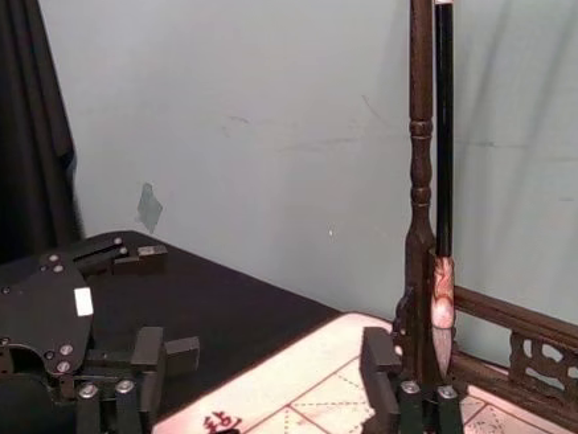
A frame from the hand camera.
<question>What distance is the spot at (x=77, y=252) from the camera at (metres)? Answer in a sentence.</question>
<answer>From where the picture was taken, the spot at (x=77, y=252) is about 0.298 metres away.</answer>
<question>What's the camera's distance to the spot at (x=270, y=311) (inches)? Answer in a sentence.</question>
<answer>The spot at (x=270, y=311) has a depth from the camera of 20.2 inches.</answer>
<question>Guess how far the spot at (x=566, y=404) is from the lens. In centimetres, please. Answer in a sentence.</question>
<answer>In this image, the depth of the spot at (x=566, y=404) is roughly 29.5 centimetres.</answer>
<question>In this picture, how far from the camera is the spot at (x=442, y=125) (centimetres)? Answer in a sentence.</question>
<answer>Seen from the camera, the spot at (x=442, y=125) lies at a depth of 29.3 centimetres.</answer>
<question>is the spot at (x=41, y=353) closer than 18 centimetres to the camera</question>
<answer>Nope.</answer>
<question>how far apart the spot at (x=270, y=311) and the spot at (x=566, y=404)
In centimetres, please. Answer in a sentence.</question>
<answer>The actual distance between the spot at (x=270, y=311) and the spot at (x=566, y=404) is close to 27.3 centimetres.</answer>
